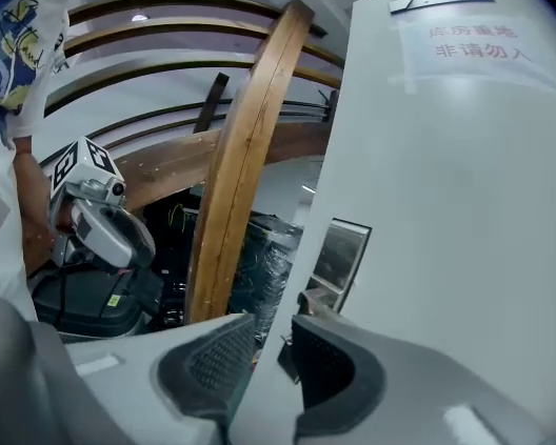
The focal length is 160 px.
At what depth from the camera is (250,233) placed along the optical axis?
3.438ft

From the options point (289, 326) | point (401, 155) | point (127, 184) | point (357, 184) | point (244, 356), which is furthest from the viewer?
point (127, 184)

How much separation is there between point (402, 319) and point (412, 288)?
4.1 centimetres

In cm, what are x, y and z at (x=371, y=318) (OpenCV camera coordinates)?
(13.0, 12.9, 17.9)

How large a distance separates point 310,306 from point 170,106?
2173mm

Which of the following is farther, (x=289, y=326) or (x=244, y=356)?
(x=289, y=326)

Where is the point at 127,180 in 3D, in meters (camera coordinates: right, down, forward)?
(-0.499, -0.154, 0.405)

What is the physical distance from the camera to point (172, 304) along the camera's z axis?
969 mm

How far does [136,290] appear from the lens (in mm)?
459

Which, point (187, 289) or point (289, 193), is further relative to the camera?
point (289, 193)

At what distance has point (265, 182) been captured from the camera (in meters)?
2.616

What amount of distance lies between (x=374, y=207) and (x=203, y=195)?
55.4 centimetres

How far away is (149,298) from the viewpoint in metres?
0.494

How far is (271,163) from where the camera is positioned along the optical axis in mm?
754

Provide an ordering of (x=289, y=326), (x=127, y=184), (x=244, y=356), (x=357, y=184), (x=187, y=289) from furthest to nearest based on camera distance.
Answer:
1. (x=187, y=289)
2. (x=127, y=184)
3. (x=289, y=326)
4. (x=357, y=184)
5. (x=244, y=356)

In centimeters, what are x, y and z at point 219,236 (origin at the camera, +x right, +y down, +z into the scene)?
(-19.7, 4.4, 51.3)

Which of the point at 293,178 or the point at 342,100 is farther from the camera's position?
the point at 293,178

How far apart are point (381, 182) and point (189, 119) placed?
204.3 centimetres

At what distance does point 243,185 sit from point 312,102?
3.002m

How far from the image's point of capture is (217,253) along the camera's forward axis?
1.709 feet

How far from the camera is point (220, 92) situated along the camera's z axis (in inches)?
60.95

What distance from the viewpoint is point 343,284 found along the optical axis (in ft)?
0.716

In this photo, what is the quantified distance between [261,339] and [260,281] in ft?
1.511
